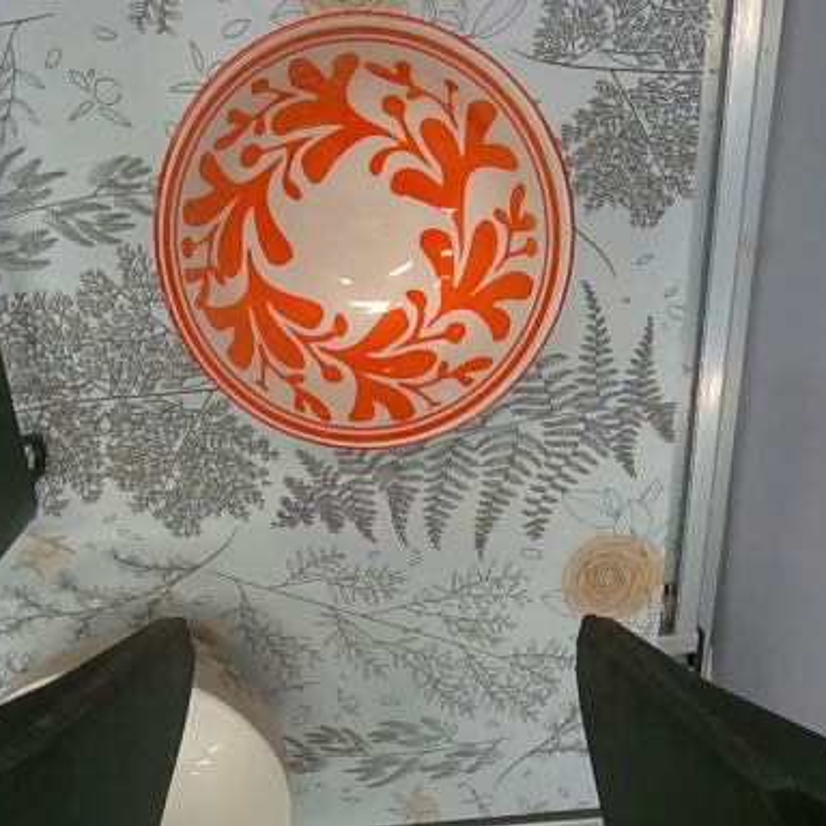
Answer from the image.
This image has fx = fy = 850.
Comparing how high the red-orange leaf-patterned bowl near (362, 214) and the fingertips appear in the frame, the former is higher.
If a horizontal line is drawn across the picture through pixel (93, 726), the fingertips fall above it.
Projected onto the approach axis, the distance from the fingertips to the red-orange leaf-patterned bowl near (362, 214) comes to 16.7 cm.
